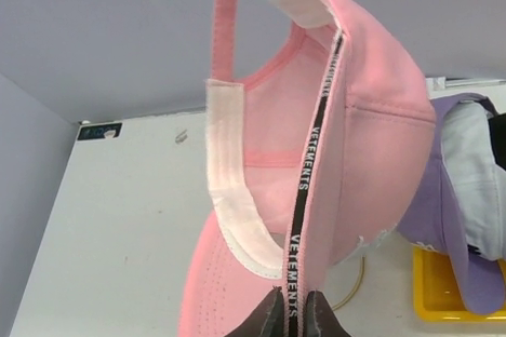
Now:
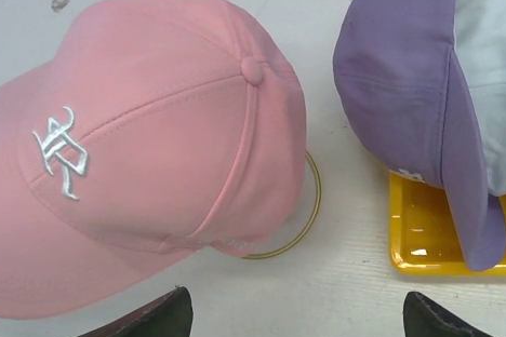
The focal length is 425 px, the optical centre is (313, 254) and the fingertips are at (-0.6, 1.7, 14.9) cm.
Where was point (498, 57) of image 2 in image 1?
[474, 166]
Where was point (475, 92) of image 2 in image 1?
[460, 187]
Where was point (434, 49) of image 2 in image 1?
[430, 163]
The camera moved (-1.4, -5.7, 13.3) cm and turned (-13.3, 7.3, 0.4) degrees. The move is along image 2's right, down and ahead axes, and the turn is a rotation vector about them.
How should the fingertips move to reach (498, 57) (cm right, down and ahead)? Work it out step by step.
Match in image 1: (474, 166)
Lens distortion: small
With the camera's turn undone = (474, 166) rotated by (13.3, -7.3, -0.4) degrees = (423, 61)
Disparity in x = 423 - 498 = -75 px
Pixels from centre = 423 - 313 = 110 px
Depth = (focal length * move right - pixels from centre * move ahead) / disparity = (425 * (-1.4) - 110 * 13.3) / (-75) = (-595 - 1463) / (-75) = -2058 / (-75) = 27.4 cm
Right of the camera ≈ 12.1 cm
Down from the camera ≈ -12.9 cm
From the fingertips = (right, down, depth) - fingertips = (12.1, -12.9, 27.4) - (-0.6, 1.7, 14.9) = (12.7, -14.6, 12.5) cm
Would closing now pinch that exact spot? no
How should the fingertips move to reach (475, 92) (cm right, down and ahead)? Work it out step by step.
Match in image 1: (460, 187)
Lens distortion: small
With the camera's turn undone = (460, 187) rotated by (13.3, -7.3, -0.4) degrees = (408, 84)
Disparity in x = 408 - 475 = -67 px
Pixels from centre = 408 - 313 = 95 px
Depth = (focal length * move right - pixels from centre * move ahead) / disparity = (425 * (-1.4) - 95 * 13.3) / (-67) = (-595 - 1263.5) / (-67) = -1858.5 / (-67) = 27.7 cm
Right of the camera = (x - centre x) * depth / focal length = (475 - 313) * 27.7 / 425 = 10.6 cm
Down from the camera = (y - centre y) * depth / focal length = (92 - 254) * 27.7 / 425 = -10.6 cm
From the fingertips = (right, down, depth) - fingertips = (10.6, -10.6, 27.7) - (-0.6, 1.7, 14.9) = (11.2, -12.3, 12.8) cm
Would closing now pinch that exact spot? no
